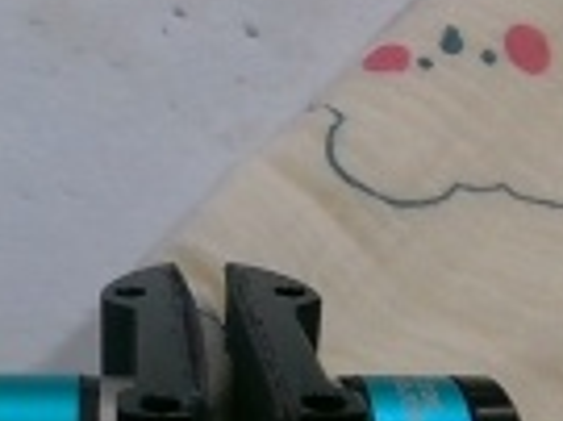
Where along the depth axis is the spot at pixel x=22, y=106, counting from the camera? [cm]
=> 15.4 cm.
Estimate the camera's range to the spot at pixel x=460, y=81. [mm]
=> 177 mm.
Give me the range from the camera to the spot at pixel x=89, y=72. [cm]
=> 16.2 cm.
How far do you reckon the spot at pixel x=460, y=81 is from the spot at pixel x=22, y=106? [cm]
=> 8.0 cm.
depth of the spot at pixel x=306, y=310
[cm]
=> 9.9 cm.
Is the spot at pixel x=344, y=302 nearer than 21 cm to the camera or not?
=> Yes.
